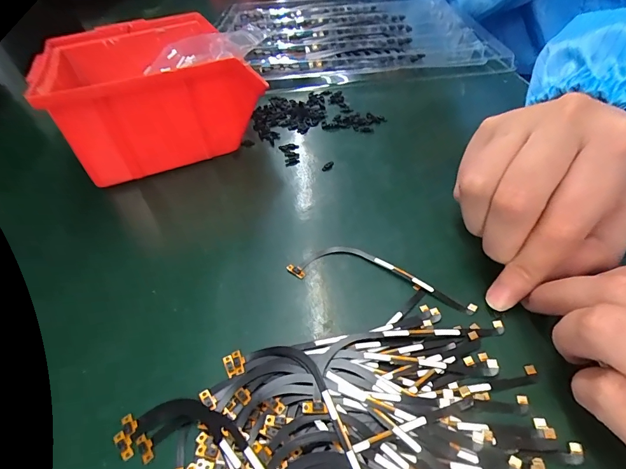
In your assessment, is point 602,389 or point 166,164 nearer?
point 602,389

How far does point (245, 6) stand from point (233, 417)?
50.3 cm

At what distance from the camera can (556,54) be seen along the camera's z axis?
20.1 cm

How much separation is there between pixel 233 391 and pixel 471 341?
0.320 feet

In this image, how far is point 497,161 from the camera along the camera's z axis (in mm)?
146

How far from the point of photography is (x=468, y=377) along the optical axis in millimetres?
135

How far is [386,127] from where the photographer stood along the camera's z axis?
271 mm

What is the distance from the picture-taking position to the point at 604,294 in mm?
112

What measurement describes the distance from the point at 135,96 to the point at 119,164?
0.050 metres

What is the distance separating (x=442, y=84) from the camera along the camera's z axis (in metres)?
0.322

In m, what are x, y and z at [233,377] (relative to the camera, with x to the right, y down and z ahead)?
(-0.032, 0.058, 0.145)

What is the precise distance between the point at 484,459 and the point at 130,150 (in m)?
0.244

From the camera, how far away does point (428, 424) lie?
0.122 m

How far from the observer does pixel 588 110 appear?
0.137 m

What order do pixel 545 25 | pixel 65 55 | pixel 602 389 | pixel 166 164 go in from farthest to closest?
pixel 545 25 → pixel 65 55 → pixel 166 164 → pixel 602 389

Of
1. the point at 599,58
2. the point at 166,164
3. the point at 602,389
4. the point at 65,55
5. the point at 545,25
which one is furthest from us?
the point at 545,25

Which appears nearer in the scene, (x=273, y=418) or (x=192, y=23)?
(x=273, y=418)

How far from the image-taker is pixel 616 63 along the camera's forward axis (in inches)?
7.15

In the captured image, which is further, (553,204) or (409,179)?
(409,179)

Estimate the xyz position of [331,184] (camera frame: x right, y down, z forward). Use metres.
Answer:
(0.012, -0.032, 0.228)

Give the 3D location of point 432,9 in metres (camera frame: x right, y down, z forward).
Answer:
(0.145, -0.273, 0.433)

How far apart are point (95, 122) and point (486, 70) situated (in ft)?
1.022

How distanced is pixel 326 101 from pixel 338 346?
0.222 m
